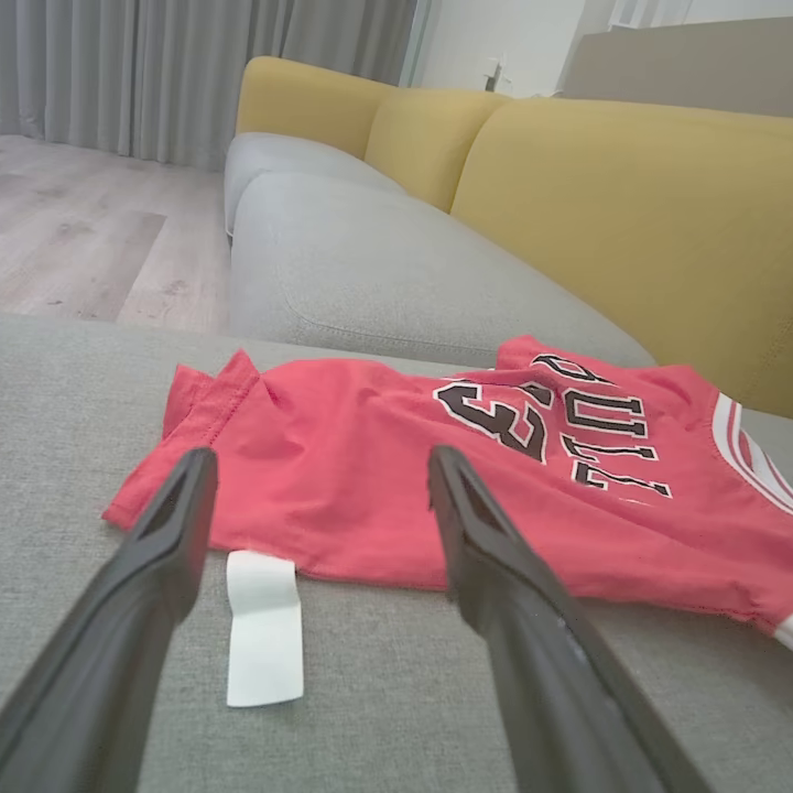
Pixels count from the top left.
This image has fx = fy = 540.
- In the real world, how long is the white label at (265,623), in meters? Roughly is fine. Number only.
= 0.05
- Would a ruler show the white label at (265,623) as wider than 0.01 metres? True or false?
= True
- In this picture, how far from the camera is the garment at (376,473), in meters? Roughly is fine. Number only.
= 0.25
